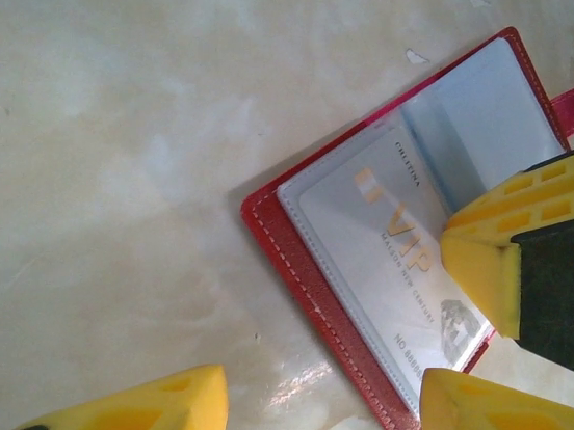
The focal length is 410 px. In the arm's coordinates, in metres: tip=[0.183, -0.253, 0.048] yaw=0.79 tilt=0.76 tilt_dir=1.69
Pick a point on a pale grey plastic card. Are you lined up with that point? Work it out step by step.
Pale grey plastic card: pixel (380, 245)
Going straight down, the gripper lands at: (263, 361)
Error right in the image ≈ 0.036 m
Error up in the image ≈ 0.037 m
Image right, in the arm's axes = (cos(yaw), sin(yaw)) = (cos(0.79), sin(0.79)) = (0.704, 0.710)
Image up, in the arm's axes = (-sin(yaw), cos(yaw)) = (-0.710, 0.704)
Move = error right * image right + error up * image up = 0.036 * (0.704, 0.710) + 0.037 * (-0.710, 0.704) = (-0.001, 0.052) m
Target = tip + move = (0.183, -0.253) + (-0.001, 0.052) = (0.182, -0.201) m
Length of the move = sqrt((-0.001)^2 + 0.052^2) = 0.052 m
Lined up (within 0.02 m)? 0.052 >= 0.02, so no
